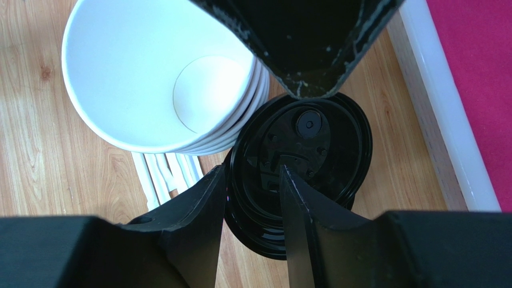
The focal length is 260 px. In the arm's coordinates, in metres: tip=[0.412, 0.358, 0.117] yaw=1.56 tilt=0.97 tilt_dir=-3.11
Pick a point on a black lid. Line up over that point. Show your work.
Black lid: pixel (308, 134)
Spot straight below the gripper: (252, 172)
Offset right in the image: about 0.035 m
Offset up in the image: about 0.023 m
Image right, in the arm's axes = (cos(yaw), sin(yaw)) = (cos(1.56), sin(1.56)) = (0.011, 1.000)
Image up, in the arm's axes = (-sin(yaw), cos(yaw)) = (-1.000, 0.011)
Move = offset right * image right + offset up * image up = 0.035 * (0.011, 1.000) + 0.023 * (-1.000, 0.011) = (-0.023, 0.035) m
Goal = tip + move = (0.412, 0.358) + (-0.023, 0.035) = (0.389, 0.393) m
Distance to move = sqrt((-0.023)^2 + 0.035^2) = 0.042 m
Lined up already (within 0.02 m)? 0.042 >= 0.02, so no
